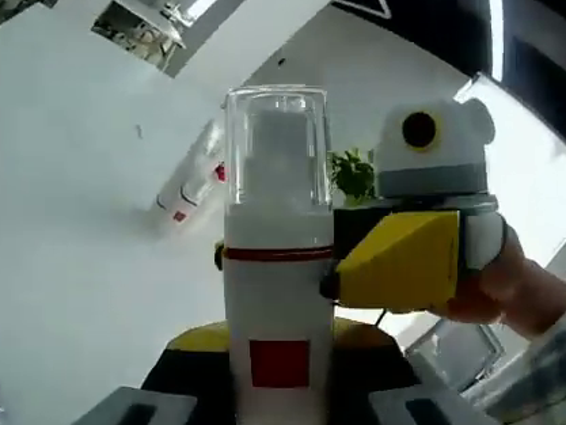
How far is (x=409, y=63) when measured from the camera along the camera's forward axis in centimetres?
255.2

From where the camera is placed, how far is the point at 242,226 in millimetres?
71

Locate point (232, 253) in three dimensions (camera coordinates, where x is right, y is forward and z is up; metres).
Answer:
(-0.013, 0.072, -0.010)

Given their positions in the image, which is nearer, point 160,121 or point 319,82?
point 160,121

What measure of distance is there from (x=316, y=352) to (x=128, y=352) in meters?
0.248

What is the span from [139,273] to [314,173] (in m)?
0.313

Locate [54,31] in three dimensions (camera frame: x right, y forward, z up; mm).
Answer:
(-625, 473, 478)

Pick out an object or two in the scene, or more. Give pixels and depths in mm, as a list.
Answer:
- pump bottle (277, 295): 71 mm
- white table (31, 132): 280 mm

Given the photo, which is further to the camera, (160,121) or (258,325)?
(160,121)

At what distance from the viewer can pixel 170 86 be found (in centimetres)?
90.5

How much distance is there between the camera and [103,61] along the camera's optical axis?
61.0 cm

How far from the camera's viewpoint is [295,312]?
2.79 inches

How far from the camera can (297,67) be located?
3186 mm

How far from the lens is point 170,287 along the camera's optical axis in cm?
33.9

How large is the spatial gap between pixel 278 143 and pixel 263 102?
12 millimetres

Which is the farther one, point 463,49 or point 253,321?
point 463,49

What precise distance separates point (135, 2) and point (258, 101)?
9.585 ft

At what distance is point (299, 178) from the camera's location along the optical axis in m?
0.072
